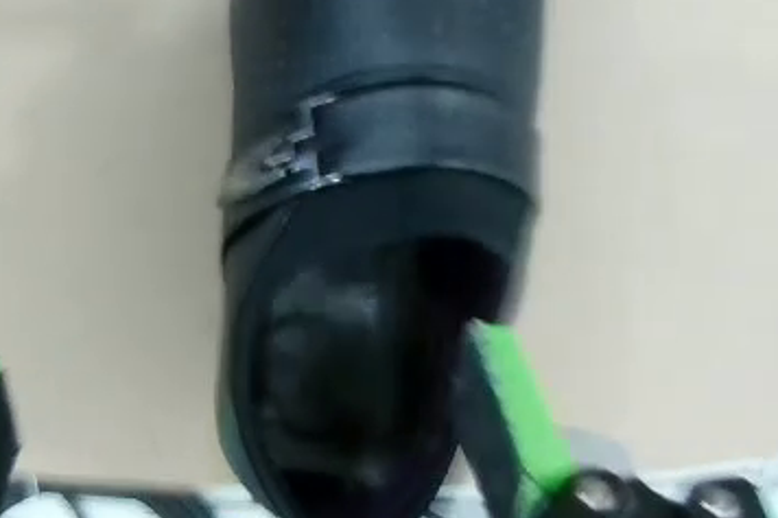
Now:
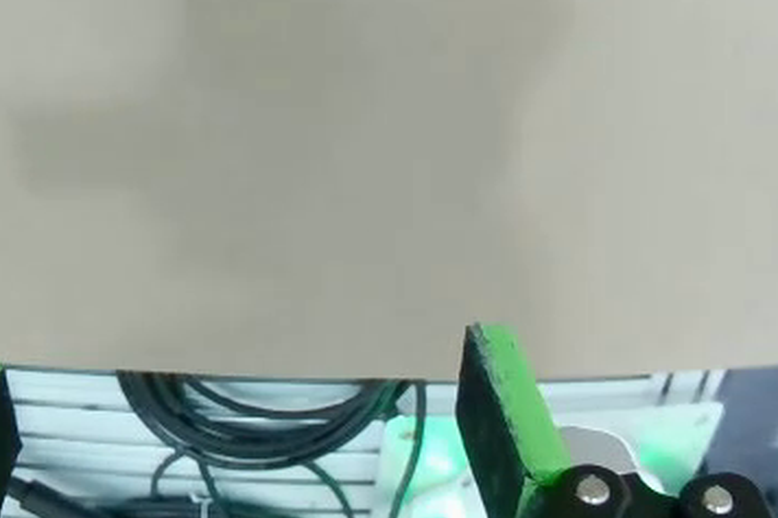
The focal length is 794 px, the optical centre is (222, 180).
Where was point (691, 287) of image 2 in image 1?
out of view
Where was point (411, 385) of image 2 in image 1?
hidden
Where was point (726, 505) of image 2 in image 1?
on the gripper
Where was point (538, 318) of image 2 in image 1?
out of view
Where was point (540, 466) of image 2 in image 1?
on the gripper
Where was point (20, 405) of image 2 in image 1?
out of view
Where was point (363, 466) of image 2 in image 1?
out of view
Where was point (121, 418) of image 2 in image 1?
out of view
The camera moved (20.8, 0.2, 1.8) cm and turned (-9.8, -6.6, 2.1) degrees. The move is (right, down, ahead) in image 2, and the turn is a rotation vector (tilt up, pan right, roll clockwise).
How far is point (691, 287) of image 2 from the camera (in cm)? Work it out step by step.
Same point in image 1: out of view, so can't triangulate
Depth ≈ 26.1 cm
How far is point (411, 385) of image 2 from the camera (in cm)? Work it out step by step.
Same point in image 1: hidden, so can't triangulate
Depth ≈ 46.0 cm
